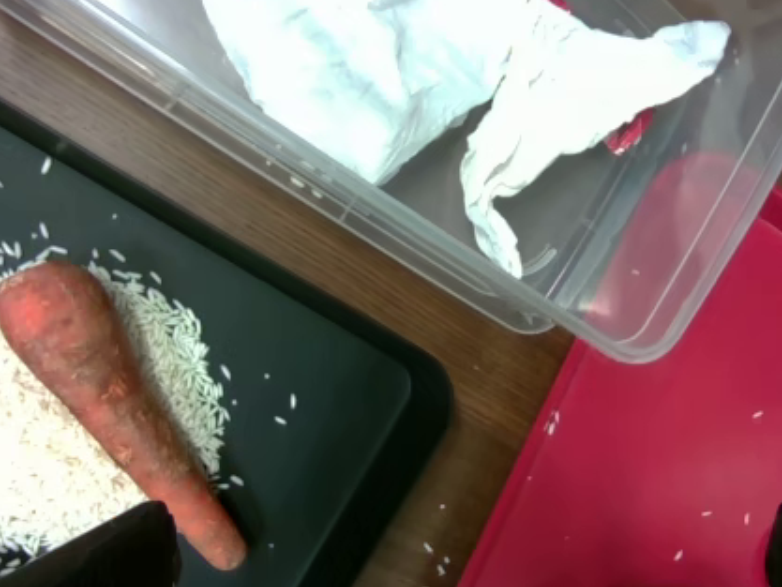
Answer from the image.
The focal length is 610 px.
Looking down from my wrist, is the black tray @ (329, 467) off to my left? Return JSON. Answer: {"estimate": true}
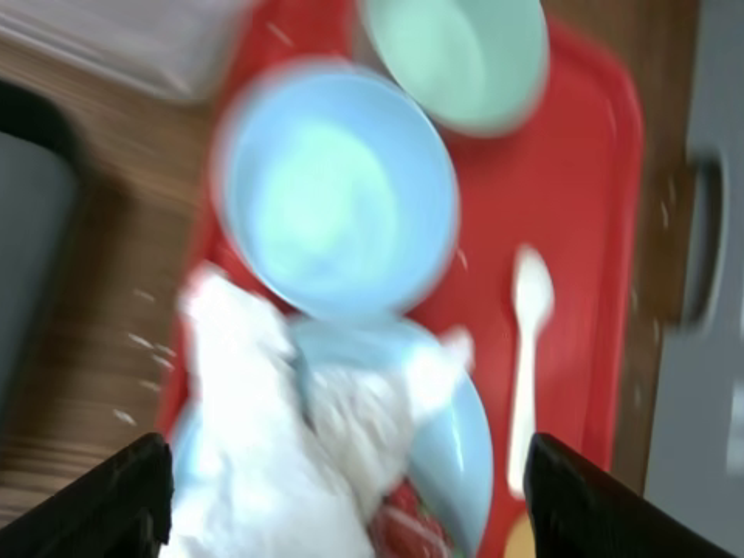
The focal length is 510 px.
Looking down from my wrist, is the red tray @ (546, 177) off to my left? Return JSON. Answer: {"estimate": false}
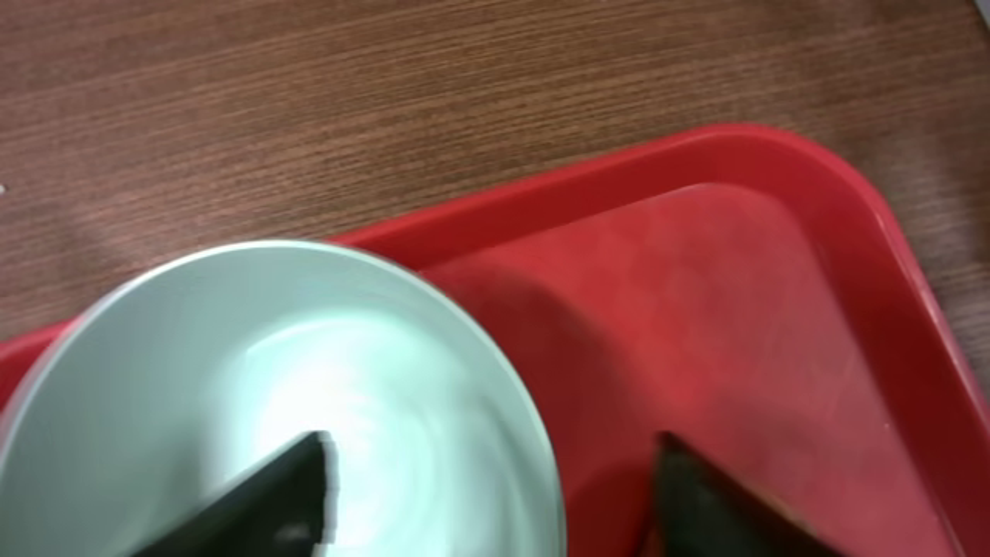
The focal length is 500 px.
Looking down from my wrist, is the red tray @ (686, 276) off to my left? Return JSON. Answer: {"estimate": false}
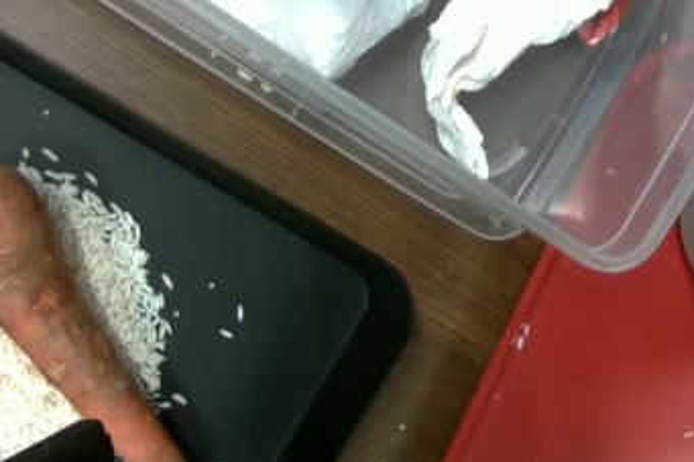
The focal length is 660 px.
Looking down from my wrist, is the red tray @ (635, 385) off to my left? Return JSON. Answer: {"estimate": false}
